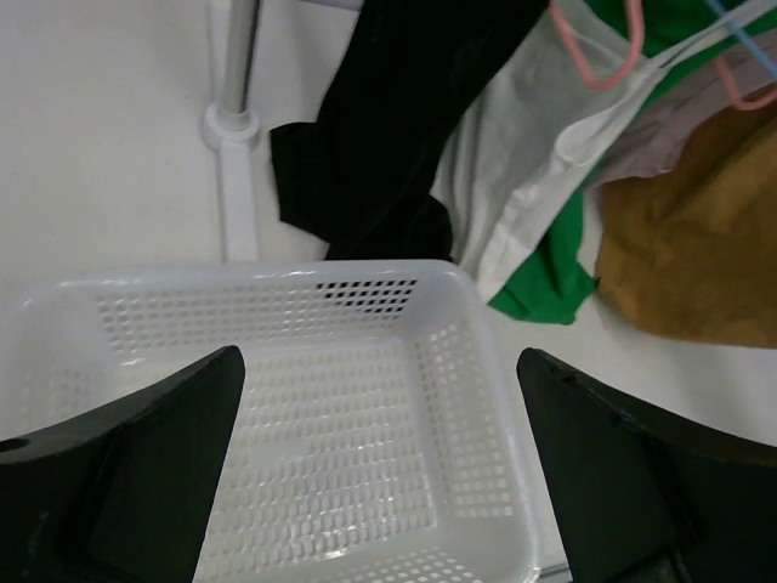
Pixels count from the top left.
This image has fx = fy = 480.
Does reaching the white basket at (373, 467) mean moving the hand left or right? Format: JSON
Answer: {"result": "left"}
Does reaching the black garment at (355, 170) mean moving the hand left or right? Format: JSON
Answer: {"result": "left"}
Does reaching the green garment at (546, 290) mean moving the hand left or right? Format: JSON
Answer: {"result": "right"}
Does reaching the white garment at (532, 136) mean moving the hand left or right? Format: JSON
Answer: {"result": "right"}
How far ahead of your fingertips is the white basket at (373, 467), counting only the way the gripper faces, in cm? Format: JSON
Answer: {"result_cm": 7.8}
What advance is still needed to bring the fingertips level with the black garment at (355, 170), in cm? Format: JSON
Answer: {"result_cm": 30.5}
